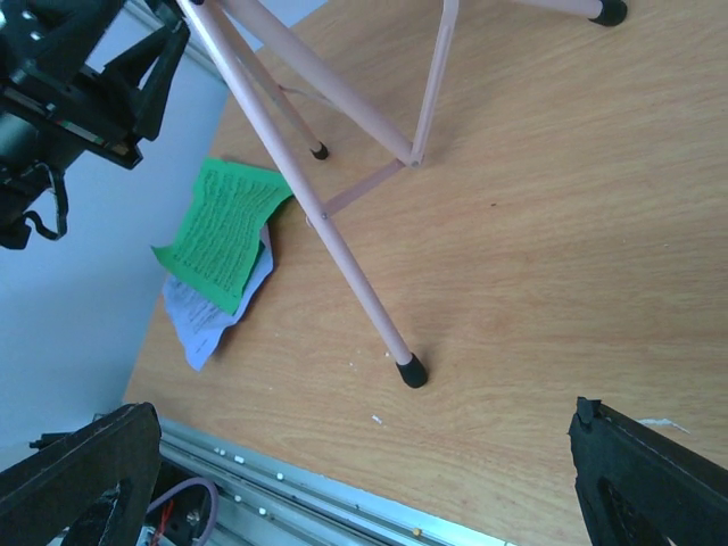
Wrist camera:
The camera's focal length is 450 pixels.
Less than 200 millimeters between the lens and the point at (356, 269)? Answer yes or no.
No
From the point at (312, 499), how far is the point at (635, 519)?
368 millimeters
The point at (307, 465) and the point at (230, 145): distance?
593 millimeters
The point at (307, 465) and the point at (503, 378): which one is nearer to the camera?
The point at (503, 378)
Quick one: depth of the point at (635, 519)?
78 millimeters
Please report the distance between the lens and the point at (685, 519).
62 millimeters
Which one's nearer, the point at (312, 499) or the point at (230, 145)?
The point at (312, 499)
